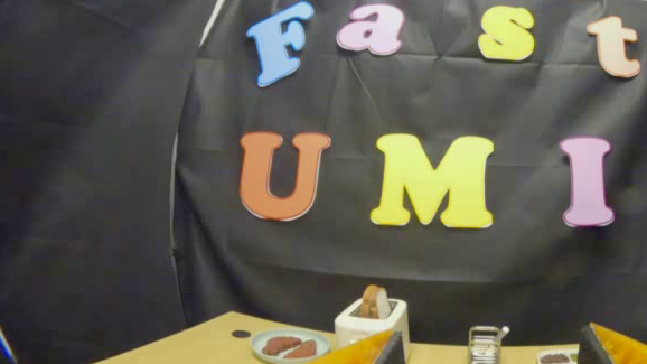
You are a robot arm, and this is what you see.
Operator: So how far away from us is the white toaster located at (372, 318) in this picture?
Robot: 0.736 meters
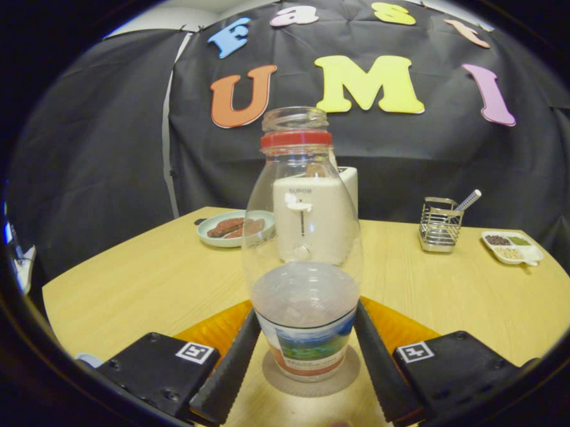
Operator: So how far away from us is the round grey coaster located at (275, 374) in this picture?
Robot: 0.139 meters
